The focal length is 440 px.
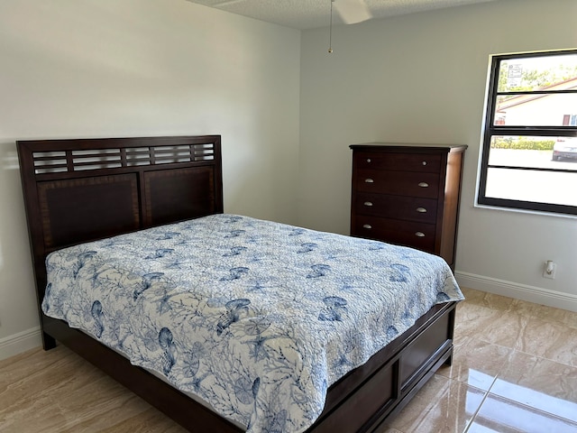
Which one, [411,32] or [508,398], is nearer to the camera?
[508,398]

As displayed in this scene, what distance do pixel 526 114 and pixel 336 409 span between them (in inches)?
111

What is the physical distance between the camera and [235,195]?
13.4ft

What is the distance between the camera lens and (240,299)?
72.7 inches

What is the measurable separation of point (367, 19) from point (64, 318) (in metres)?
3.29

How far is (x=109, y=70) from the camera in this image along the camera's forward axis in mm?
2982

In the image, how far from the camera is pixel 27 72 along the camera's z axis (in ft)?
8.47

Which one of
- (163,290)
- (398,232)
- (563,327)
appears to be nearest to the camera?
(163,290)

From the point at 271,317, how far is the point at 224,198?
242 cm

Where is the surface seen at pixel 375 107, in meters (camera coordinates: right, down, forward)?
(0.79, -0.99, 4.04)

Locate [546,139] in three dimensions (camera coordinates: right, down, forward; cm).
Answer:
(194, -58, 334)

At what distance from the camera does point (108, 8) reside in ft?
9.54

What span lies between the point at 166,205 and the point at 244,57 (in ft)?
5.06

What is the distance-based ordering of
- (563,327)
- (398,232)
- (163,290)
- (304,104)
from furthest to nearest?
(304,104) → (398,232) → (563,327) → (163,290)

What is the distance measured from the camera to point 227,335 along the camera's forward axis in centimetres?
167

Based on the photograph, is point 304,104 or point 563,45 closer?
point 563,45

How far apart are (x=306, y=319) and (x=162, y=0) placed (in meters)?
2.66

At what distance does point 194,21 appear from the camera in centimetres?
345

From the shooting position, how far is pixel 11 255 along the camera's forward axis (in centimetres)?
267

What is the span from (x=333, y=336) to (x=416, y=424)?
0.85m

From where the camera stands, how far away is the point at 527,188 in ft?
11.5

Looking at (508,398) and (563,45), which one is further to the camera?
(563,45)

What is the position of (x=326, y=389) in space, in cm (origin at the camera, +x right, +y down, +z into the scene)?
(14, 62, 160)
